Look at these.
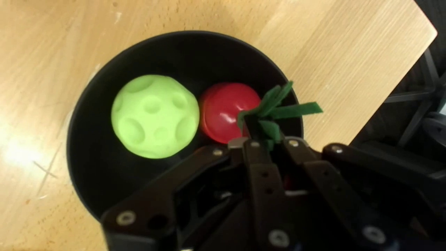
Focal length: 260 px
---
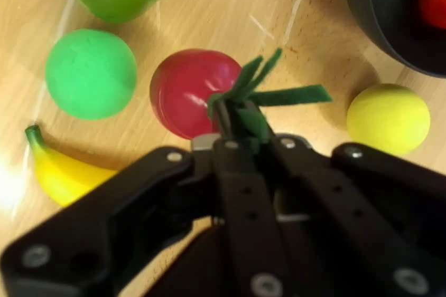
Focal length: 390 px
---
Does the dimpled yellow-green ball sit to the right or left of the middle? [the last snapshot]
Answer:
Right
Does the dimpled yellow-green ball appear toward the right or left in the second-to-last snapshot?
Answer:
Left
